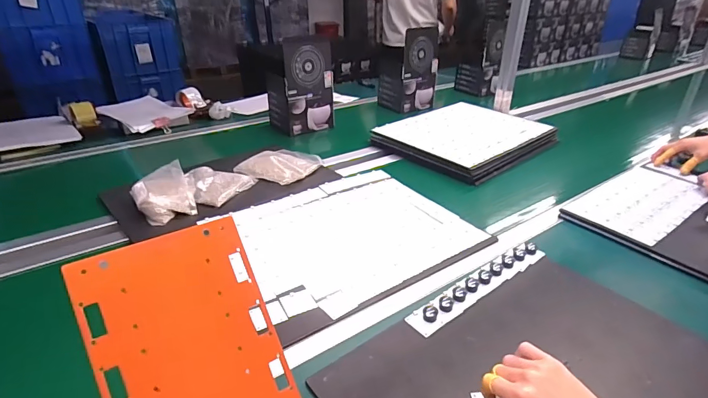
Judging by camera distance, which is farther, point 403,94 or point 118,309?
point 403,94

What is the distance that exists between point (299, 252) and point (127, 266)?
365 millimetres

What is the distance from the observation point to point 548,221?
34.47 inches

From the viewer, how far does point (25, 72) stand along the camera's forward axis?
199.1cm

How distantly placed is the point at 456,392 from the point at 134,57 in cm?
238.0

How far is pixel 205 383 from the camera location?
0.391m

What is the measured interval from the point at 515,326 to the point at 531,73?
2078mm

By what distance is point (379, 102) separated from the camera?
1.602 meters

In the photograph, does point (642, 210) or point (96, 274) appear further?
point (642, 210)

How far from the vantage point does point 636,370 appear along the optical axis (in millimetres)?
527

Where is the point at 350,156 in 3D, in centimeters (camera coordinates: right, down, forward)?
(-1.1, -11.9, 111.1)

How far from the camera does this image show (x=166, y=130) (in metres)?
1.285

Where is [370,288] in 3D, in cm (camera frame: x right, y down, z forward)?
(2.7, 14.7, 65.9)

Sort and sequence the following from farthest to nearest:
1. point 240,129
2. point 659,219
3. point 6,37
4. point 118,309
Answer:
point 6,37 > point 240,129 > point 659,219 > point 118,309

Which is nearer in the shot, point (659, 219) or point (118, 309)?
point (118, 309)

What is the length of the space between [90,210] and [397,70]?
110.6 centimetres

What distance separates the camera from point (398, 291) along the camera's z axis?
0.645 meters

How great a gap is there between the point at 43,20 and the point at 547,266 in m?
2.435

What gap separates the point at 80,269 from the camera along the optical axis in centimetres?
37.0

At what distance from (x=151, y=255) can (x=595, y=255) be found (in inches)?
31.35

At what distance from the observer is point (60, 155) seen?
1149 millimetres

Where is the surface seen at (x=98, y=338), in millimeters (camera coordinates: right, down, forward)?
(-230, 125, 362)

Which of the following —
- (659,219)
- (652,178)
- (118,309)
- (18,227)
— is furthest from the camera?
(18,227)
